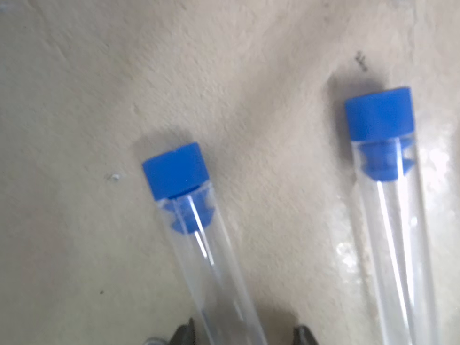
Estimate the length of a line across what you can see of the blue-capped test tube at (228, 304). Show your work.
True size ~ 1.7 cm
Opposite edges: (198, 315), (249, 297)
Size in the image = sqrt((249 - 198)**2 + (315 - 297)**2) = 54 px
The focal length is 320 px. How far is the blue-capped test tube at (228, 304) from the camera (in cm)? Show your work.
Distance = focal length * true size / size in the image = 320 * 1.7 / 54 = 10.1 cm
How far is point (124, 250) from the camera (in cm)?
9.7
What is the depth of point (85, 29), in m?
0.09
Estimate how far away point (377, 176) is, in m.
0.08
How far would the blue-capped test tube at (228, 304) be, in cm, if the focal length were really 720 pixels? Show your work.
Distance = focal length * true size / size in the image = 720 * 1.7 / 54 = 22.7 cm
